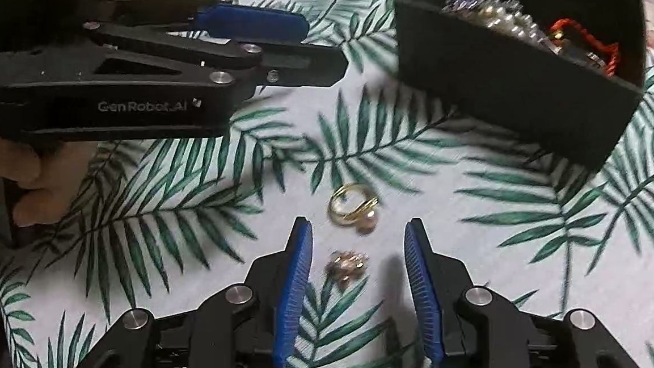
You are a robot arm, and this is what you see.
**Question:** Say the depth of the pearl. Tell me briefly.
**Answer:** The pearl sits about 15.5 centimetres away.

**Question:** Does the pearl measure wider than 4 centimetres across? (Y/N)
**Answer:** N

**Question:** Next, the distance between the pearl at x=353, y=207 and the box at x=515, y=95. Tell me briefly.
**Answer:** roughly 9.3 centimetres

**Question:** what depth is the cloth at
Tell me briefly.
**Answer:** The cloth sits about 11.9 centimetres away.

